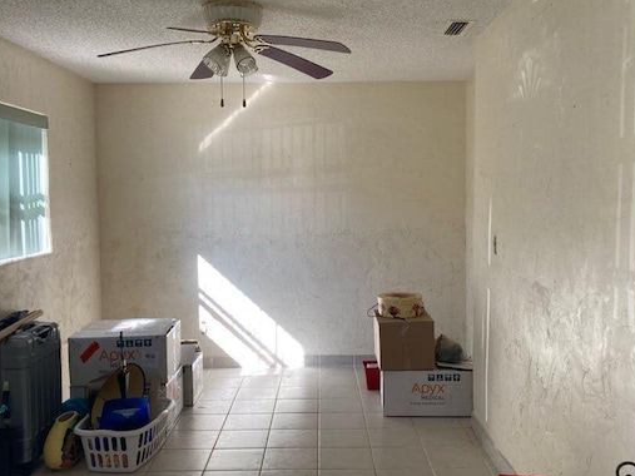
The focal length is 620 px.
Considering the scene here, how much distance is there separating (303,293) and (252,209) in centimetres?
86

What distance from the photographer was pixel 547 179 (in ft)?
8.46

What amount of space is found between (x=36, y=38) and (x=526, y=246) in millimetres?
3013

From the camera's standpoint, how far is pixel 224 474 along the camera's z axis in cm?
335

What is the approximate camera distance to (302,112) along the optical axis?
5.34 m

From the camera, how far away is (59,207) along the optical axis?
4565 millimetres

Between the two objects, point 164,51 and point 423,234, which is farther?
point 423,234

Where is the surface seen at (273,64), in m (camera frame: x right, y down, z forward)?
(-0.31, -1.25, 4.48)

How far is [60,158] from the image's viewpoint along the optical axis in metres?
4.60

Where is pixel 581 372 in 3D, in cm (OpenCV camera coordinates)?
(97, 49, 226)

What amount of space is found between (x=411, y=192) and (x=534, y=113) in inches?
104

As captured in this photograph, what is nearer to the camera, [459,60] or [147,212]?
[459,60]

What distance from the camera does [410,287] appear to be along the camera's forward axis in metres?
5.42

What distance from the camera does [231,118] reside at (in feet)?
17.6

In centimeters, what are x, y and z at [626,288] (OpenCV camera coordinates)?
(97, 16, 192)

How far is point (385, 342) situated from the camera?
13.6 feet

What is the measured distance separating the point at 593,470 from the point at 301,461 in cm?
175

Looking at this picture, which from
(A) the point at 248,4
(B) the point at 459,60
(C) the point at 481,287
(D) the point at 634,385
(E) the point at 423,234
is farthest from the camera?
(E) the point at 423,234

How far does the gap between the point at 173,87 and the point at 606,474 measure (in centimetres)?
445

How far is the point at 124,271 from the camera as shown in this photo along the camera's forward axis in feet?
17.9

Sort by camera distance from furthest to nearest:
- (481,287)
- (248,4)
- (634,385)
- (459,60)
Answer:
1. (459,60)
2. (481,287)
3. (248,4)
4. (634,385)

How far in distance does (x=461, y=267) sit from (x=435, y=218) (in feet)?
1.60

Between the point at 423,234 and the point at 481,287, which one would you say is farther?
the point at 423,234
